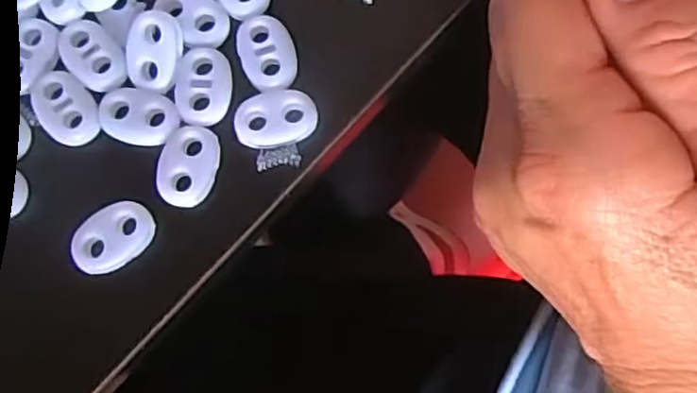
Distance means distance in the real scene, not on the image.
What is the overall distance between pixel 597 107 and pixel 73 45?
0.143 m

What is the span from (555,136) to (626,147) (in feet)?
0.043

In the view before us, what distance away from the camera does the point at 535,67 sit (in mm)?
140

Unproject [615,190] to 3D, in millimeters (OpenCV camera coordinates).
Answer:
(51, -1, 130)

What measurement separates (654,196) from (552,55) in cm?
3.4

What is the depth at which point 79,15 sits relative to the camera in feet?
0.641

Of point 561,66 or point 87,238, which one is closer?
point 561,66

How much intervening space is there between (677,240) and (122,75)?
148 millimetres

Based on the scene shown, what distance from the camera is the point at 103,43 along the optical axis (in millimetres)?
194

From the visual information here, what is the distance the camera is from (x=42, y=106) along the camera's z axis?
19.0cm

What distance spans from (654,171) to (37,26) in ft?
0.550

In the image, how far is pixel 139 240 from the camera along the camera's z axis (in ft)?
0.601

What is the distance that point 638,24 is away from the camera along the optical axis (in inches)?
5.25

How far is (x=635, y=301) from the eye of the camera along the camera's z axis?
14.2 cm

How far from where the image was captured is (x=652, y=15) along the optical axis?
5.22 inches

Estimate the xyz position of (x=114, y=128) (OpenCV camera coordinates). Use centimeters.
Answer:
(-6.5, -1.9, 19.0)

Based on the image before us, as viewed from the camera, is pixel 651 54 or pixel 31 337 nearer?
pixel 651 54

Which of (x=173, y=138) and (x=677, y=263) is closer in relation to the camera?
(x=677, y=263)

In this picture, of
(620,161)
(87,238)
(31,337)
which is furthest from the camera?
(31,337)

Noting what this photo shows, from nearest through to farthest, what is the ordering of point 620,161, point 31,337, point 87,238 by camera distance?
point 620,161, point 87,238, point 31,337

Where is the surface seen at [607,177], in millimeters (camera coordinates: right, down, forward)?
(49, -4, 130)

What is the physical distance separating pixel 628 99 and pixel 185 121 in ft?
0.375

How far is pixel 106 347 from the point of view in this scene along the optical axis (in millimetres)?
596
